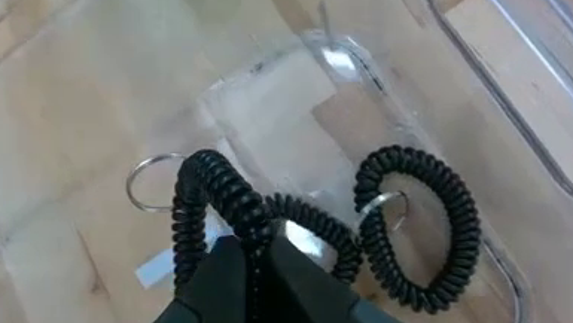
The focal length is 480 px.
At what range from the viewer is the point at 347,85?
0.650 ft

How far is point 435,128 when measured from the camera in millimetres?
189

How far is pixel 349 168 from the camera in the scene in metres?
0.193

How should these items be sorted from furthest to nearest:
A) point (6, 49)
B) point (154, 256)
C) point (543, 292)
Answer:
1. point (6, 49)
2. point (154, 256)
3. point (543, 292)

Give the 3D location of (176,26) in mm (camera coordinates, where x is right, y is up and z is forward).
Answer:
(-51, 62, 219)

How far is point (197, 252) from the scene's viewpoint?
0.124 metres

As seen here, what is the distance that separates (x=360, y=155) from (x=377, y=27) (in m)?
0.051

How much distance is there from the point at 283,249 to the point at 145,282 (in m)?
0.127

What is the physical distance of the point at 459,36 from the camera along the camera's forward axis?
0.192 m

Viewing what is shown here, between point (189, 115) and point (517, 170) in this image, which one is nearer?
point (517, 170)

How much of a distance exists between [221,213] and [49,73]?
6.68 inches

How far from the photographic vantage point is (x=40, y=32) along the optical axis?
23.5 cm

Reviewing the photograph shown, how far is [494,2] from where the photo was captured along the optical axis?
0.191m

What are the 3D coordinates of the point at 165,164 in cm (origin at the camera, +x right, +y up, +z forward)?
(-5.4, -0.1, 21.0)

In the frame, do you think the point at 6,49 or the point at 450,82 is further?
the point at 6,49

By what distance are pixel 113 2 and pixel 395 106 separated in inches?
5.55

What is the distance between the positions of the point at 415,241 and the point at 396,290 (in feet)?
0.073

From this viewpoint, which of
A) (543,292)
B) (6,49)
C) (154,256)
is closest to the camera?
(543,292)

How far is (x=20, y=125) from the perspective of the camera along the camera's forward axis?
23.0 cm

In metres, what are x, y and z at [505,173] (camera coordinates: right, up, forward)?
(0.075, -0.004, 0.182)

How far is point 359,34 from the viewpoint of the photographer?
0.657 ft

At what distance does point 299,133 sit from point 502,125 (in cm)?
7.2

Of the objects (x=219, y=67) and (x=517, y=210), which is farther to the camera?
(x=219, y=67)
